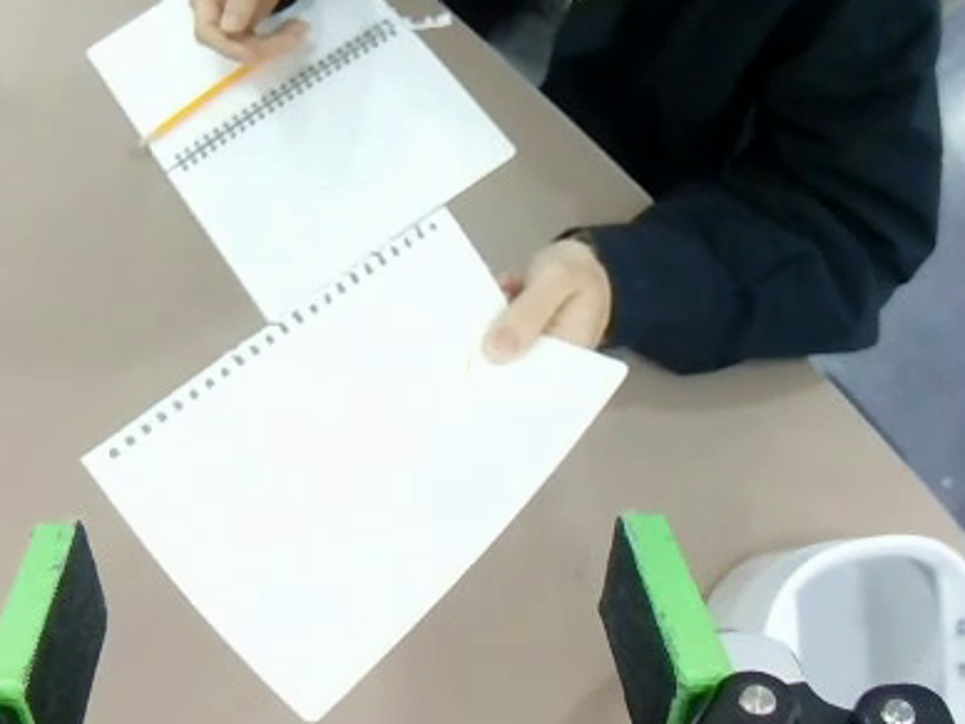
### Would you mind estimating how wide the paper at x=317, y=486 is? Report lengths in millimetres. Leave out the unit.
286

### Give me the depth of the paper at x=317, y=486. Report lengths in millimetres. Leave out the unit.
568

